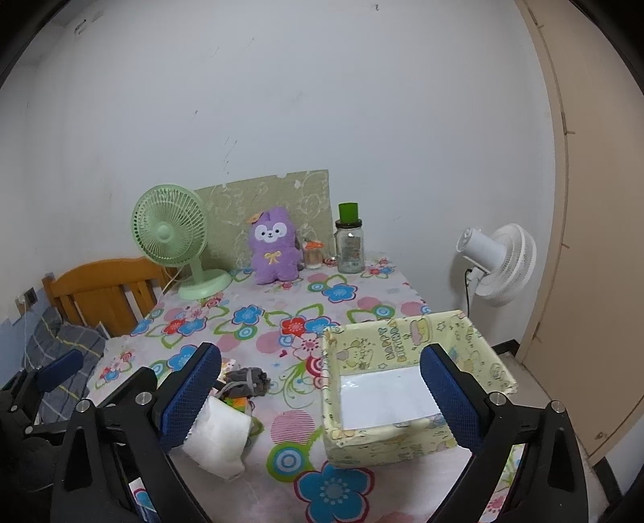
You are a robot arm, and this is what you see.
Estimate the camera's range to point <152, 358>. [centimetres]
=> I'd estimate 40.9 centimetres.
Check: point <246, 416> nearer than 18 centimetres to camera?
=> No.
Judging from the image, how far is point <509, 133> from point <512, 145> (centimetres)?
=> Close to 5.0 centimetres.
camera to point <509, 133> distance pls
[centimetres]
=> It's roughly 64.3 centimetres from the lens.
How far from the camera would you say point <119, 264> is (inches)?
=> 28.4 inches.
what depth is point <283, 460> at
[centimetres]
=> It's 23.4 centimetres away.
